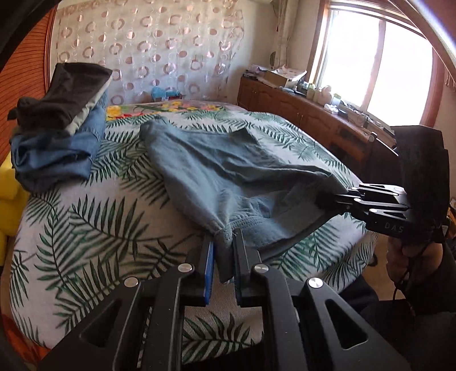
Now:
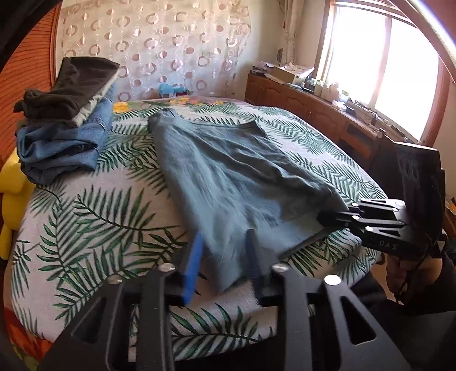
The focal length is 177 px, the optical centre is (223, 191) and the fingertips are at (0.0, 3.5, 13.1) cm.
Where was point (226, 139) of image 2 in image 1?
[217, 148]
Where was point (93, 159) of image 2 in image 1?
[86, 169]
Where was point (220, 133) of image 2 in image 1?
[211, 141]
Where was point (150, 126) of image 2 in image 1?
[142, 134]
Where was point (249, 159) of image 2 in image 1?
[240, 168]
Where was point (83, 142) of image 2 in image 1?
[76, 151]
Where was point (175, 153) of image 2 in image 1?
[167, 163]
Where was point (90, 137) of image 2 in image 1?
[83, 147]
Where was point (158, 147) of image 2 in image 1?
[150, 156]
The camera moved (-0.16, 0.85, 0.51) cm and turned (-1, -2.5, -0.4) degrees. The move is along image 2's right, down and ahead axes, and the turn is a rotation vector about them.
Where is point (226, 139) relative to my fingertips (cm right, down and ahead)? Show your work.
Match in image 1: (217, 148)
Lens distortion: small
Without the rotation = (217, 148) rotated by (1, 2.5, 0.4) degrees = (225, 145)
Disparity in y = 145 − 139 = 6 px, too small to triangulate
Depth ≈ 27.8 cm
Right of the camera ≈ 0.4 cm
Down from the camera ≈ -8.3 cm
Offset = (right, down, depth) − fingertips = (0.4, -8.3, 27.8) − (0.0, 3.5, 13.1) = (0.4, -11.8, 14.7) cm
Between the fingers? no
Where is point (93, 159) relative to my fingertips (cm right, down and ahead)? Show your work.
Match in image 1: (86, 169)
Lens distortion: too large to triangulate
Depth ≈ 20.6 cm
Right of the camera ≈ -19.3 cm
Down from the camera ≈ -4.7 cm
Offset = (right, down, depth) − fingertips = (-19.3, -4.7, 20.6) − (0.0, 3.5, 13.1) = (-19.3, -8.2, 7.5) cm
Between the fingers? no
